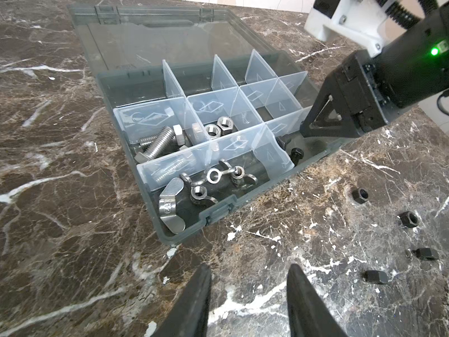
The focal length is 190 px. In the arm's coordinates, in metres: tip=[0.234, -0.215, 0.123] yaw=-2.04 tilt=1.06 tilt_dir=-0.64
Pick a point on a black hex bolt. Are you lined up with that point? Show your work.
Black hex bolt: pixel (410, 220)
Spot straight below the gripper: (215, 285)
Offset right in the picture ≈ 0.292 m
Offset up in the picture ≈ 0.082 m
Picture right, in the arm's axes = (cos(yaw), sin(yaw)) = (cos(-2.04), sin(-2.04)) = (-0.452, -0.892)
Picture up, in the arm's axes = (-sin(yaw), cos(yaw)) = (0.892, -0.452)
Move = offset right · picture right + offset up · picture up = 0.292 · (-0.452, -0.892) + 0.082 · (0.892, -0.452) = (-0.059, -0.298) m
New position = tip + move = (0.234, -0.215) + (-0.059, -0.298) = (0.175, -0.513) m
Length of the move = √((-0.059)² + (-0.298)²) = 0.304 m
Lined up (within 0.02 m)? 0.304 ≥ 0.02, so no
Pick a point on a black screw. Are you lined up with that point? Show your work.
Black screw: pixel (298, 153)
Spot straight below the gripper: (215, 285)
Offset right in the picture ≈ 0.106 m
Offset up in the picture ≈ 0.158 m
Picture right, in the arm's axes = (cos(yaw), sin(yaw)) = (cos(-2.04), sin(-2.04)) = (-0.452, -0.892)
Picture up, in the arm's axes = (-sin(yaw), cos(yaw)) = (0.892, -0.452)
Move = offset right · picture right + offset up · picture up = 0.106 · (-0.452, -0.892) + 0.158 · (0.892, -0.452) = (0.093, -0.166) m
New position = tip + move = (0.234, -0.215) + (0.093, -0.166) = (0.327, -0.381) m
Length of the move = √(0.093² + (-0.166)²) = 0.190 m
Lined up (within 0.02 m)? 0.190 ≥ 0.02, so no
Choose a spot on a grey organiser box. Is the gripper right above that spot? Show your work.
Grey organiser box: pixel (146, 56)
Spot straight below the gripper: (215, 285)
Offset right in the picture ≈ -0.140 m
Offset up in the picture ≈ 0.302 m
Picture right, in the arm's axes = (cos(yaw), sin(yaw)) = (cos(-2.04), sin(-2.04)) = (-0.452, -0.892)
Picture up, in the arm's axes = (-sin(yaw), cos(yaw)) = (0.892, -0.452)
Move = offset right · picture right + offset up · picture up = -0.140 · (-0.452, -0.892) + 0.302 · (0.892, -0.452) = (0.333, -0.012) m
New position = tip + move = (0.234, -0.215) + (0.333, -0.012) = (0.567, -0.227) m
Length of the move = √(0.333² + (-0.012)²) = 0.333 m
Lined up (within 0.02 m)? 0.333 ≥ 0.02, so no
